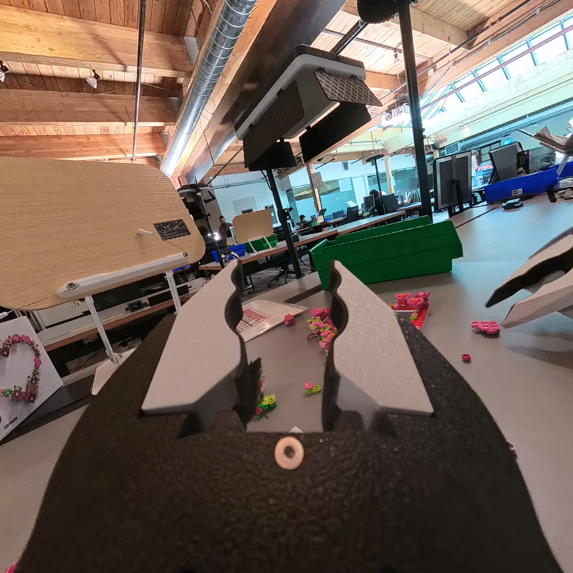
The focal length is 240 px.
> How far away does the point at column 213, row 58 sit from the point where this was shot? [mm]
2354 mm
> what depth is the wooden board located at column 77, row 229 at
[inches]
15.4 in
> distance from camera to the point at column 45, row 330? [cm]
168.4 cm
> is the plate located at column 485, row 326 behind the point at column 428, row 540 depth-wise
Yes
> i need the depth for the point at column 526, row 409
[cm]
17.5 cm
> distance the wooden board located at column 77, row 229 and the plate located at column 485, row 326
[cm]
59.2 cm
